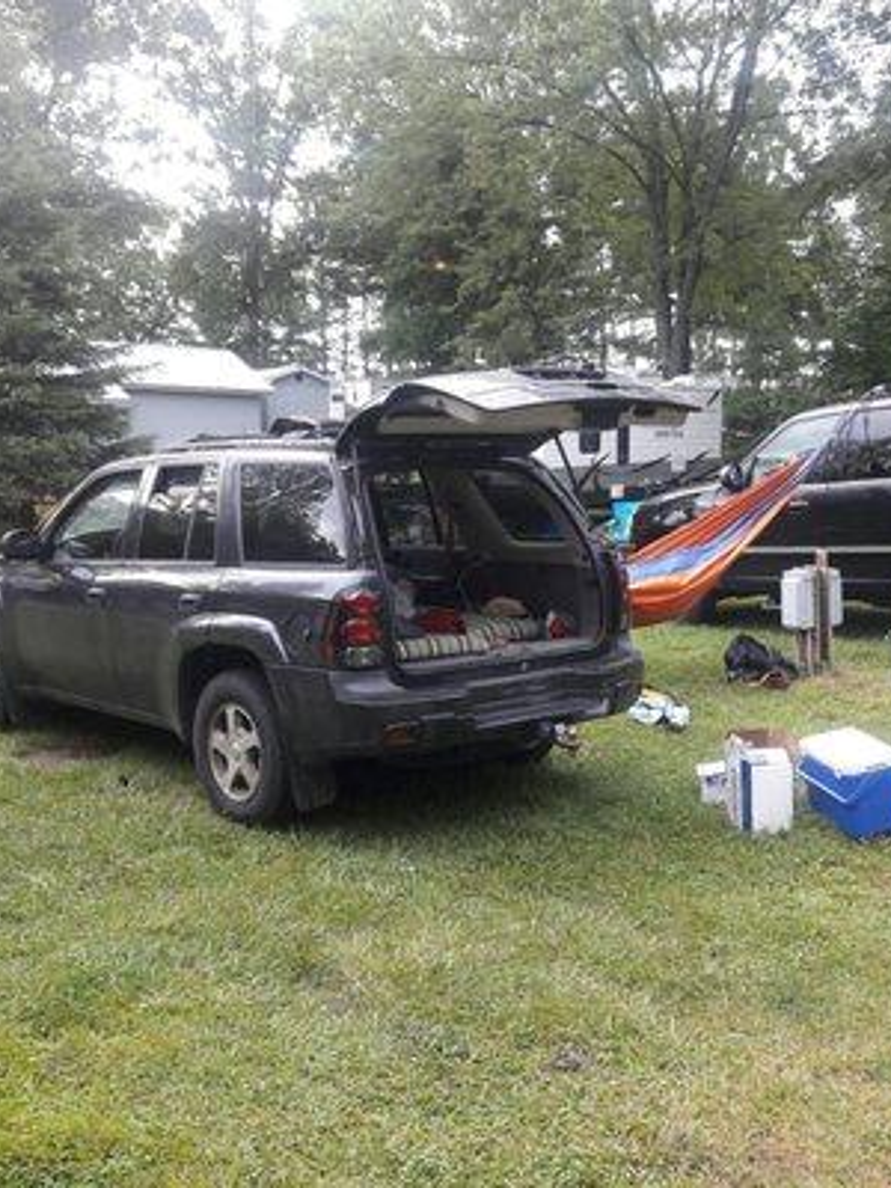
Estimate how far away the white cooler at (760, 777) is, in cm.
481.2
